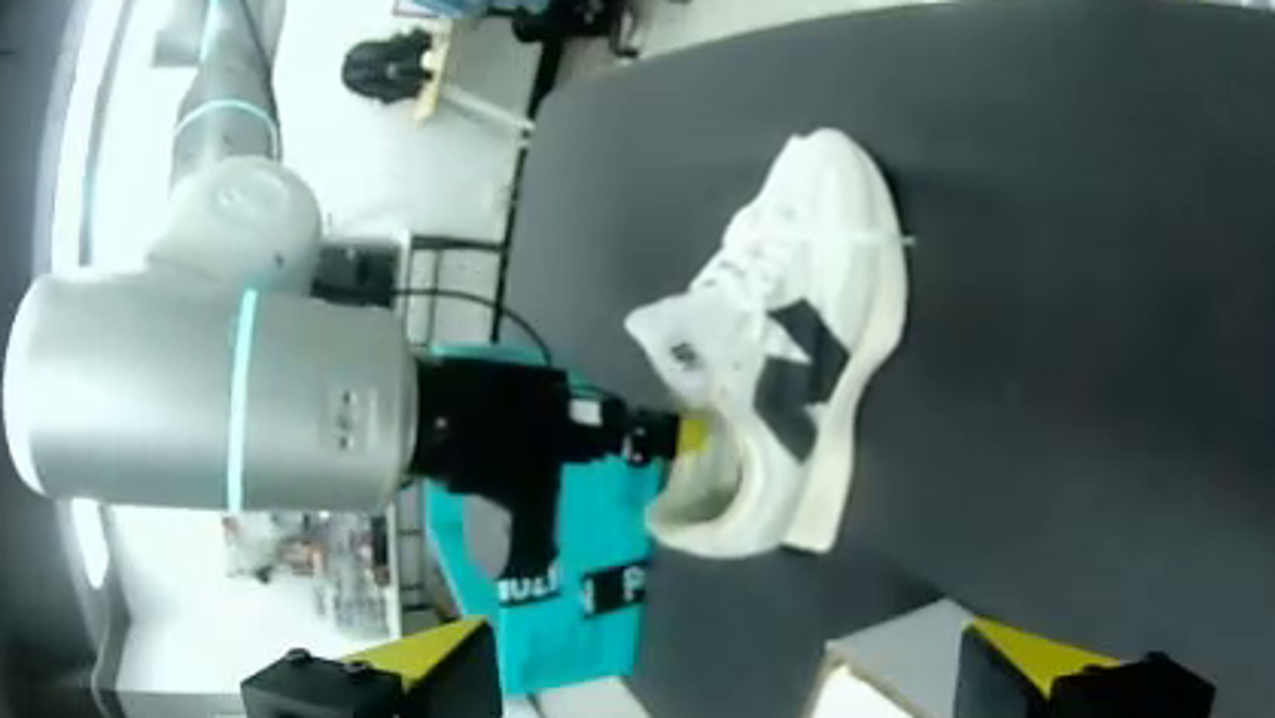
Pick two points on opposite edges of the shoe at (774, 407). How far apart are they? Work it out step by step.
Physical span ≈ 22.5 cm
Endpoints: (757, 198), (786, 544)
Apparent span = √((786 − 757)² + (544 − 198)²) = 347 px
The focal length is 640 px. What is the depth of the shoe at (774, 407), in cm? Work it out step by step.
Distance from the camera = focal length × physical span ÷ apparent span = 640 × 22.5 ÷ 347 = 41.5 cm
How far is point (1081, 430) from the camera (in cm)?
29.5
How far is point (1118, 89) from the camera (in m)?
0.268
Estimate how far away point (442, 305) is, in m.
3.057
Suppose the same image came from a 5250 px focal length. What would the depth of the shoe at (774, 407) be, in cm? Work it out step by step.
Distance from the camera = focal length × physical span ÷ apparent span = 5250 × 22.5 ÷ 347 = 340.4 cm
